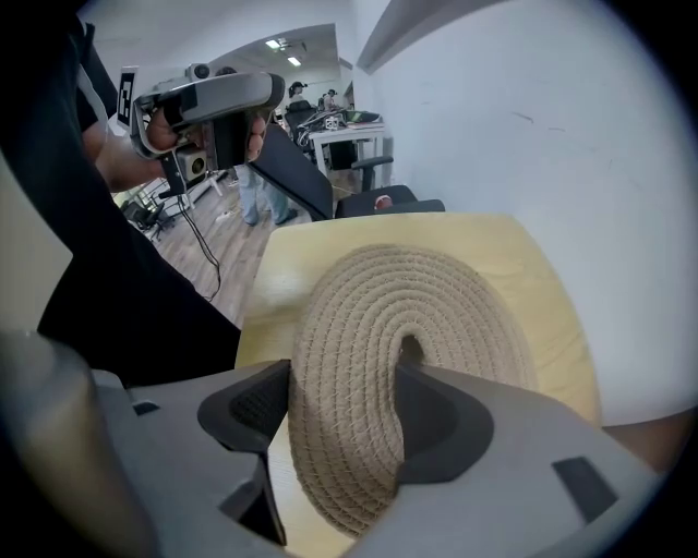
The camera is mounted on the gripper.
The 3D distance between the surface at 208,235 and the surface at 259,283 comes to 77.6 inches.
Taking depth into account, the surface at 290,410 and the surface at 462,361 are 4.3 inches apart.
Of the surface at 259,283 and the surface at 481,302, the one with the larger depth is the surface at 259,283.
